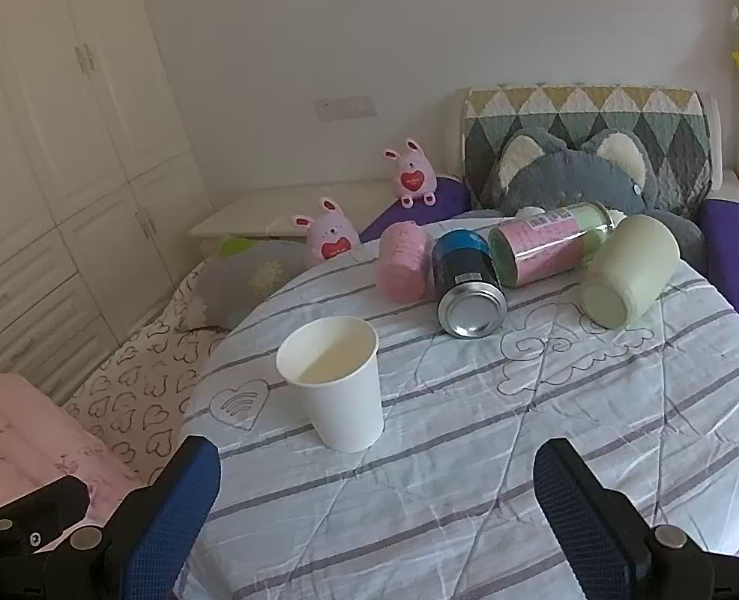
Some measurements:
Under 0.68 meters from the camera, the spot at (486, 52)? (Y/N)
N
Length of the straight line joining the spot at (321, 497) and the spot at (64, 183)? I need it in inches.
73.9 inches
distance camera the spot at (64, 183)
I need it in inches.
62.2 inches
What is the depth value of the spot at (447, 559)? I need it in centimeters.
24.8 centimeters
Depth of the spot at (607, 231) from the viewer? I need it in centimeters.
45.5 centimeters
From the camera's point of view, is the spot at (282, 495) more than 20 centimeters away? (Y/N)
Y
